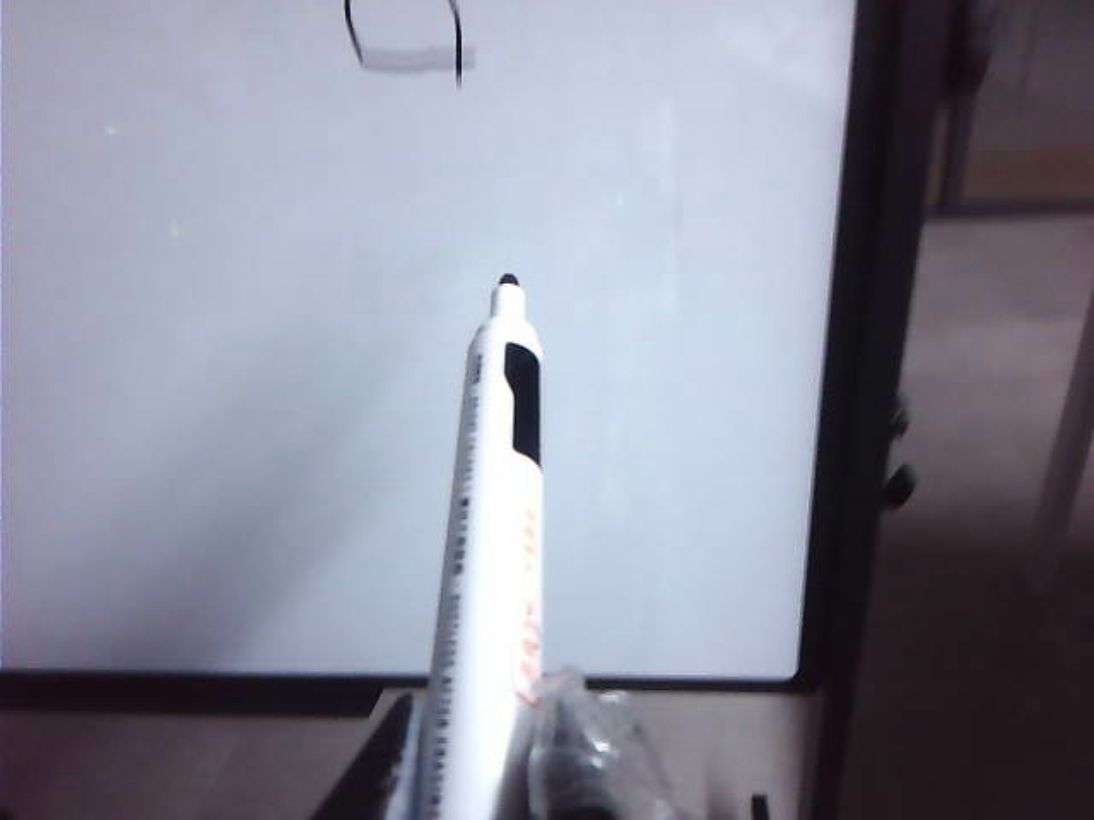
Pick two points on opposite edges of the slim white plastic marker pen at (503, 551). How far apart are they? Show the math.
Physical size ≈ 1.3 cm
Edges: (447, 545), (539, 556)
Size in pixels = √((539 − 447)² + (556 − 545)²) = 93 px
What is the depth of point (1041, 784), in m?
1.16
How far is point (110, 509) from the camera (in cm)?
53.1
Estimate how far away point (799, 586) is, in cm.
51.2
